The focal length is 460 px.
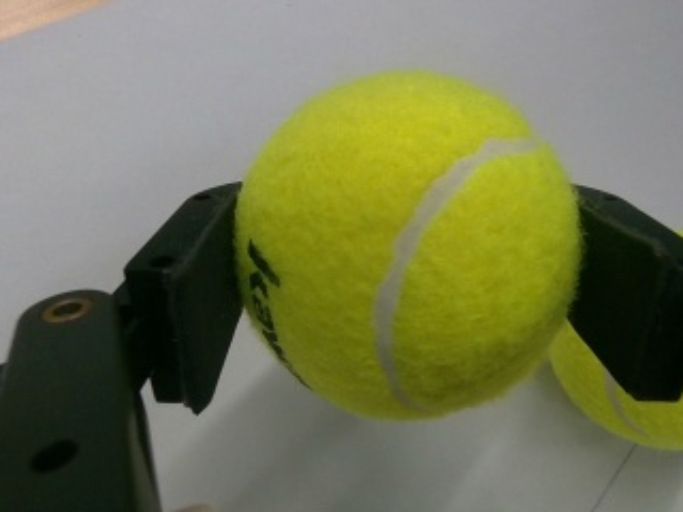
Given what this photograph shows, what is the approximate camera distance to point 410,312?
0.245 ft

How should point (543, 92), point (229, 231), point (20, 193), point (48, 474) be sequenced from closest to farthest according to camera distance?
1. point (48, 474)
2. point (229, 231)
3. point (20, 193)
4. point (543, 92)

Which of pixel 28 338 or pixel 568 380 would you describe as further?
pixel 568 380

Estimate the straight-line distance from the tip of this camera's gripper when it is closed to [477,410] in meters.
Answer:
0.082

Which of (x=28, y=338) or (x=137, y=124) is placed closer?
(x=28, y=338)

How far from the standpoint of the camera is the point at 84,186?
0.183 metres

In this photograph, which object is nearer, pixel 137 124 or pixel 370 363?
pixel 370 363

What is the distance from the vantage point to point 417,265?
0.073 m

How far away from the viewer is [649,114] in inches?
9.32

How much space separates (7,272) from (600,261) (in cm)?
18.2

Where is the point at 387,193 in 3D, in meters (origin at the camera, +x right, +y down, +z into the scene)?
(0.007, -0.010, 0.073)

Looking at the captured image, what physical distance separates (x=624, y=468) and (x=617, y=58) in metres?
0.224

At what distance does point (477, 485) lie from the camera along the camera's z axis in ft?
0.469

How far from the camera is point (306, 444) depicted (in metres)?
0.145

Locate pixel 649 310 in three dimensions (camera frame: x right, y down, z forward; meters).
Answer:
(0.053, 0.009, 0.077)

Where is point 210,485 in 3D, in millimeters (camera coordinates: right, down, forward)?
(-38, 67, 137)

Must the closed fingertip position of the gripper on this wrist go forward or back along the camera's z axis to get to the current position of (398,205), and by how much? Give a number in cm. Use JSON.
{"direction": "back", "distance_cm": 3.4}

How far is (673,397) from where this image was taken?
81 mm

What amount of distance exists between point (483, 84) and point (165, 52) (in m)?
0.156

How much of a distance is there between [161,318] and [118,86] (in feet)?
0.562

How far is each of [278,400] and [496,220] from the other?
0.339 ft

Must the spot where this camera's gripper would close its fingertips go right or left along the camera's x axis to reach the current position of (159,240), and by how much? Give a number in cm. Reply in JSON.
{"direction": "left", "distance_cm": 4.4}

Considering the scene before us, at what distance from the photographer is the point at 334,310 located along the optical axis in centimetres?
7.9

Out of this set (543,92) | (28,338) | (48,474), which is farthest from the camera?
(543,92)

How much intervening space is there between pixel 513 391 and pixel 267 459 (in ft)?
0.280

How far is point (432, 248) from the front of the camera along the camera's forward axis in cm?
7.3

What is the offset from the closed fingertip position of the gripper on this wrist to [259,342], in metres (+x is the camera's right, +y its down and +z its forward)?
(-0.039, 0.034, 0.052)
